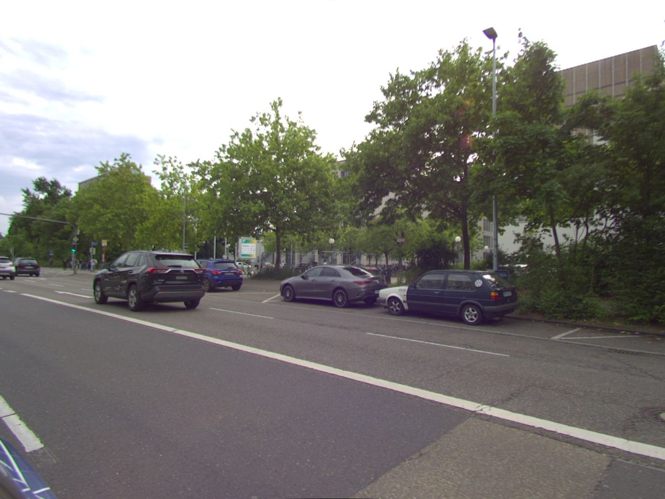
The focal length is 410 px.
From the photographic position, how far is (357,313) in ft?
44.8

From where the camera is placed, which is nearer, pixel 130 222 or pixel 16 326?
pixel 16 326

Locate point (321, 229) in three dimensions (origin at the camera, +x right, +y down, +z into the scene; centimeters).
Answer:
(-78, -140, 2940)

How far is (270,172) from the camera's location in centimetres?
2539

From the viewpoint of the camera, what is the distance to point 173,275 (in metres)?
10.6

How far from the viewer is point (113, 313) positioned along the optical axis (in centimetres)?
1172

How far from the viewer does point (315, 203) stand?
2883cm

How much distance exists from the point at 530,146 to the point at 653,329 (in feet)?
17.1

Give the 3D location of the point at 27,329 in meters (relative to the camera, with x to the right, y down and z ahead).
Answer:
(-6.26, 1.59, 8.58)

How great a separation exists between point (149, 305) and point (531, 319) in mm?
10289

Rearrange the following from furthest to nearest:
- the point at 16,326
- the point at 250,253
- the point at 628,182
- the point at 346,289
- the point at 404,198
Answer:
1. the point at 250,253
2. the point at 404,198
3. the point at 346,289
4. the point at 628,182
5. the point at 16,326

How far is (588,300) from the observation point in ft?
35.6

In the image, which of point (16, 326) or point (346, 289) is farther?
point (346, 289)

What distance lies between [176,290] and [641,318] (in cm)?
1133

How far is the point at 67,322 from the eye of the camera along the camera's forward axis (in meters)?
9.65

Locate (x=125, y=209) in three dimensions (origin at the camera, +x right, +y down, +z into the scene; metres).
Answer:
(-23.01, -4.26, 46.20)

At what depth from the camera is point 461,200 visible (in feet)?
68.2

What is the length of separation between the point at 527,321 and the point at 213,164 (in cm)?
2469

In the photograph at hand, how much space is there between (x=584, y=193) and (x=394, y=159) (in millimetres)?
9609

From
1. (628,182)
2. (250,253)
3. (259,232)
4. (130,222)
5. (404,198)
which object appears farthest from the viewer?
(250,253)

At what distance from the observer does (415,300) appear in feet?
38.9

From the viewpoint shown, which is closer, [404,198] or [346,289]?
[346,289]

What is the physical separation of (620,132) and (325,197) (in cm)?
2065
